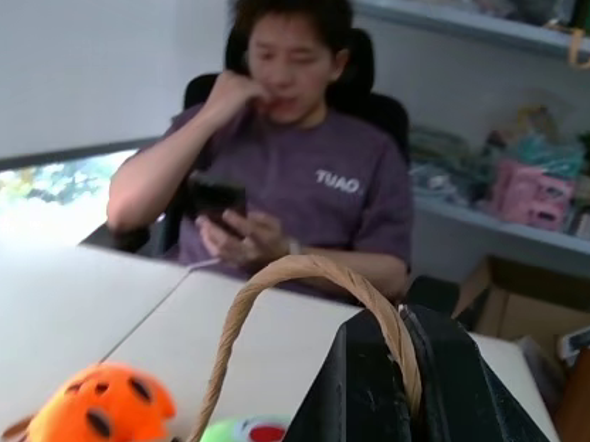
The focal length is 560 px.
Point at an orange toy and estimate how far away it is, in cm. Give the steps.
Location: (114, 405)
Endpoints: (31, 418), (169, 394)
Span in pixels = sqrt((169 - 31)^2 + (418 - 394)^2) = 140 px
Actual span ≈ 8.6 cm
Distance = focal length * actual span / span in pixels = 560 * 8.6 / 140 = 34.4 cm
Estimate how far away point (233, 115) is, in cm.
98.0
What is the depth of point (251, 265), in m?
0.891
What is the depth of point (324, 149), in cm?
101.7
